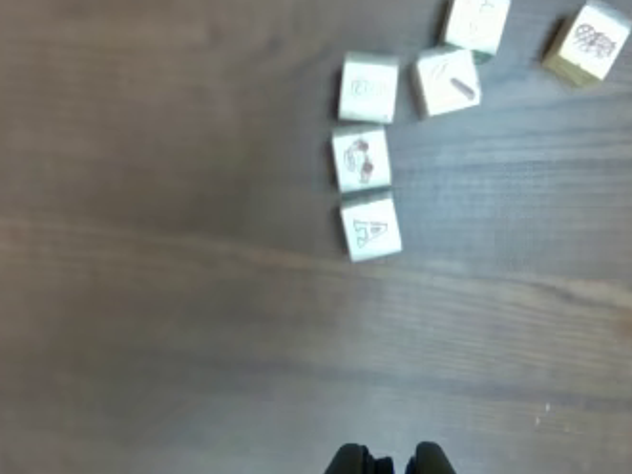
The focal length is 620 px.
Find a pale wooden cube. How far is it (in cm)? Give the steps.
Location: (587, 46)
Edge pixels: (561, 27), (615, 60)
Size in the image = √((615 - 561)² + (60 - 27)²) = 63 px
Actual size ≈ 3.5 cm
Distance from the camera = focal length · actual size / size in the image = 620 · 3.5 / 63 = 34.4 cm
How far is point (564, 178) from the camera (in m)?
0.378
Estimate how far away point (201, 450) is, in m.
0.391
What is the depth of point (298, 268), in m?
0.378
